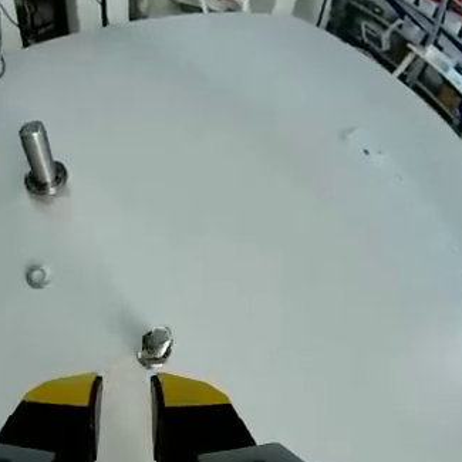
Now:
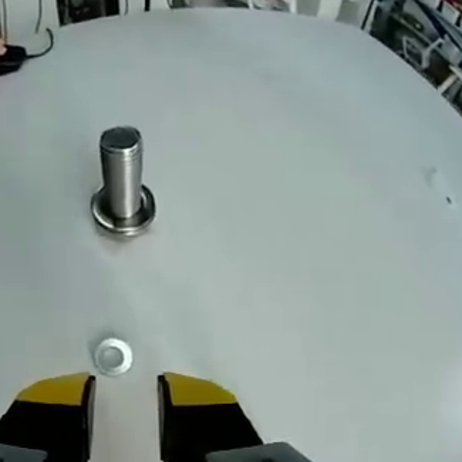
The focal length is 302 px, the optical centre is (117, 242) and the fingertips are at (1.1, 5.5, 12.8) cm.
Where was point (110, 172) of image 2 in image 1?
[28, 152]
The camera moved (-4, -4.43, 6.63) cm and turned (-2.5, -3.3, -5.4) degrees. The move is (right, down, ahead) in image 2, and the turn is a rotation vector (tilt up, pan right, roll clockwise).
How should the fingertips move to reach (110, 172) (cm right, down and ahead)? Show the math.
Same point in image 1: (28, 152)
Lens distortion: too large to triangulate
Depth ~ 13.6 cm
Right of the camera = (x - centre x) * depth / focal length = (110 - 117) * 13.6 / 302 = -0.3 cm
Down from the camera = (y - centre y) * depth / focal length = (172 - 242) * 13.6 / 302 = -3.2 cm
From the fingertips = (right, down, depth) - fingertips = (-0.3, -3.2, 13.6) - (1.1, 5.5, 12.8) = (-1.4, -8.7, 0.8) cm
Between the fingers? no
